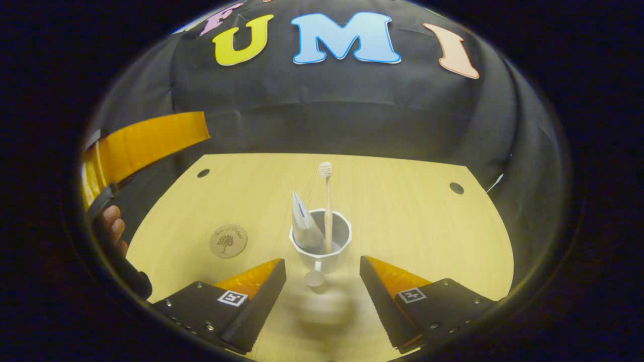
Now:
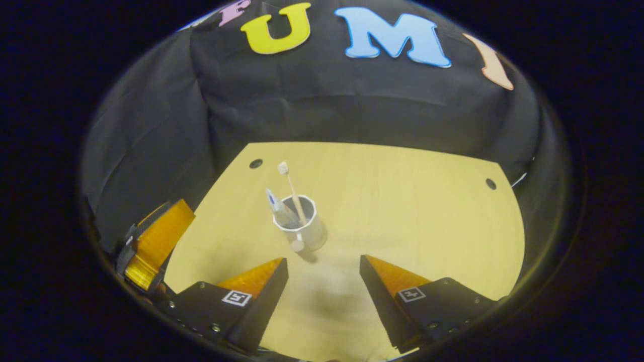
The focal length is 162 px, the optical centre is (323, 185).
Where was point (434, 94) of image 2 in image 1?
[384, 94]
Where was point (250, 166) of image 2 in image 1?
[198, 175]
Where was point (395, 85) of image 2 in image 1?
[340, 89]
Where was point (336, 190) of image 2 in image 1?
[262, 198]
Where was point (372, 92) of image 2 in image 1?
[316, 99]
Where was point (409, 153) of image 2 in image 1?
[356, 160]
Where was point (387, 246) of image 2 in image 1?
[305, 261]
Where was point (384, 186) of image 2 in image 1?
[316, 194]
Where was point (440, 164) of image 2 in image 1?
[393, 169]
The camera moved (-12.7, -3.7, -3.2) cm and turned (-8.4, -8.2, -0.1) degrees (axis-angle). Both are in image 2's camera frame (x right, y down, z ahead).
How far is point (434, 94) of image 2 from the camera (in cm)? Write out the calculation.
Same point in image 1: (384, 94)
Lens distortion: too large to triangulate
Estimated depth ≈ 36.8 cm
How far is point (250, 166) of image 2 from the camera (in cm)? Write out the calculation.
Same point in image 1: (198, 175)
Lens distortion: too large to triangulate
Estimated depth ≈ 55.1 cm
